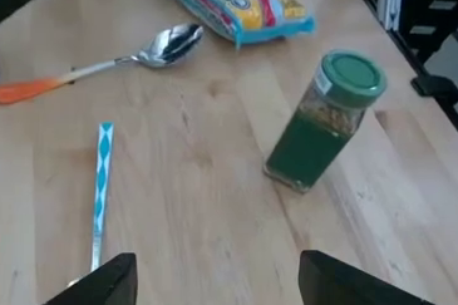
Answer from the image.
In a left-right mirrored copy of this photo, which side shows the orange-handled spoon at <93, 69>, right or left?

right

If the photo were rotated 180 degrees, which side would the teal-handled spoon at <102, 190> end up on, left or right?

right

